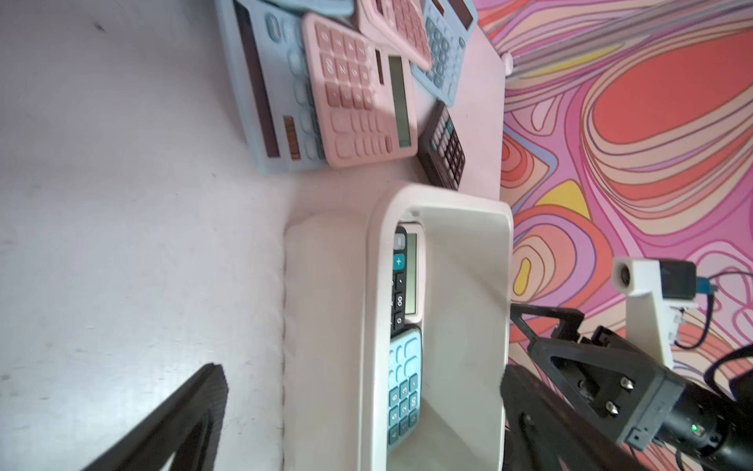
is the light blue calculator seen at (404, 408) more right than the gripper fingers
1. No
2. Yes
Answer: 2.
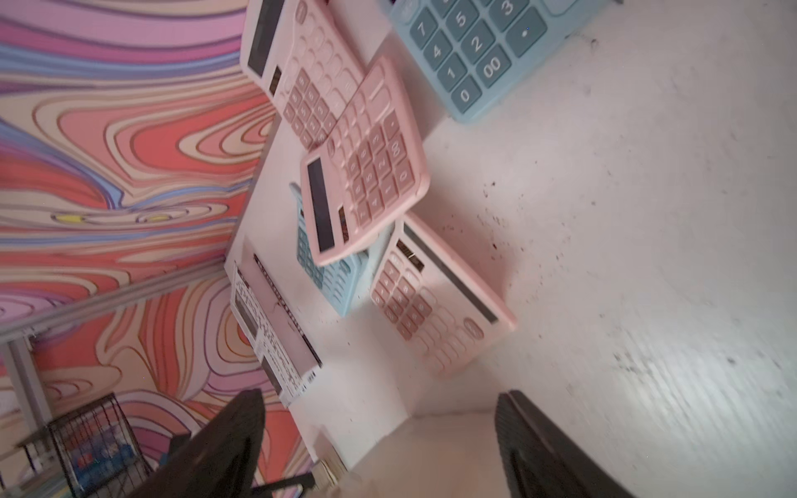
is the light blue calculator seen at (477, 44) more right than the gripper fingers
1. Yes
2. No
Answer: 1.
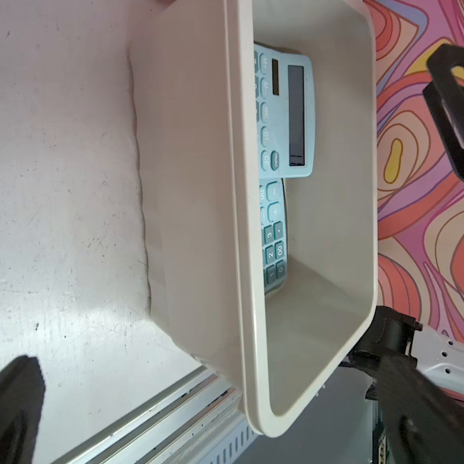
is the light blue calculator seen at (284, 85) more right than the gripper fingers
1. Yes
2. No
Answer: 1.
